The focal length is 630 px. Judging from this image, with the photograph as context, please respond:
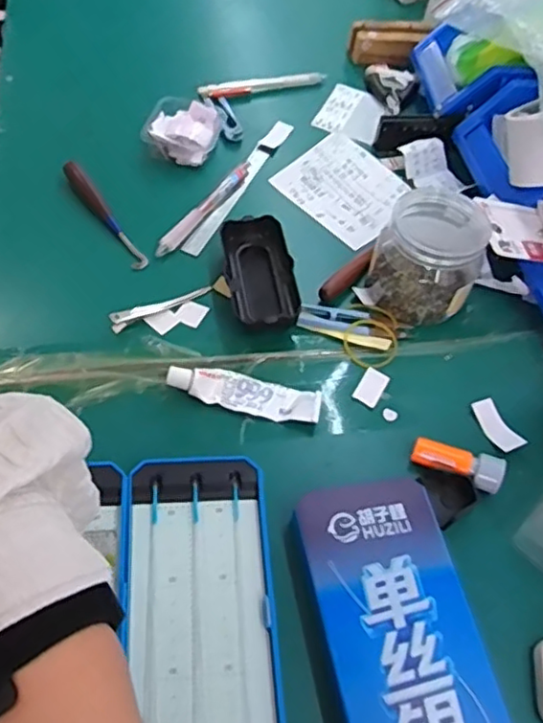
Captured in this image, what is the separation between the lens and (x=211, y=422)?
1.474 feet

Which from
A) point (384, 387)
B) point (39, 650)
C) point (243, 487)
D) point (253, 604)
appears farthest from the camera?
point (384, 387)

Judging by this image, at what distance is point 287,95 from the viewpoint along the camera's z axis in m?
0.705

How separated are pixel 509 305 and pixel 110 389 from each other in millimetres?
341

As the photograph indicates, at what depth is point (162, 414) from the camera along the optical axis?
0.448 metres

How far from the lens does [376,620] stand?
360 mm

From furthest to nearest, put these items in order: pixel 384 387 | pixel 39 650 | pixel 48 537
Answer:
pixel 384 387 → pixel 48 537 → pixel 39 650

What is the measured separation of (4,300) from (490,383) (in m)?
0.387

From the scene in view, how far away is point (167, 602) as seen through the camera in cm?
37.2

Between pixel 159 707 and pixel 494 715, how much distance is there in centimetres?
18.4

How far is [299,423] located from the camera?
459 millimetres

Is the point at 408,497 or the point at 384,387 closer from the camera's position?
the point at 408,497

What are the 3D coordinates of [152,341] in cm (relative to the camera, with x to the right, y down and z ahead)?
(-9.2, -1.5, 48.7)

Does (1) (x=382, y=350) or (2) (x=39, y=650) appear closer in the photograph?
(2) (x=39, y=650)

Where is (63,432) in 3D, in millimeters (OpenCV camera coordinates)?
(-102, 35, 306)

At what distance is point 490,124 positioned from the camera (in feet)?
2.065

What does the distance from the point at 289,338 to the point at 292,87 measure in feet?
1.144

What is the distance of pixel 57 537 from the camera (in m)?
0.270

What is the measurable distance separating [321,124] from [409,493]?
0.424 m

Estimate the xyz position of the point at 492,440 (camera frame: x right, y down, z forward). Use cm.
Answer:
(16.0, 5.8, 46.3)

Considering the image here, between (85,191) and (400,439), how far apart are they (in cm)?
34.9

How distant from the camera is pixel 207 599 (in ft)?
1.230
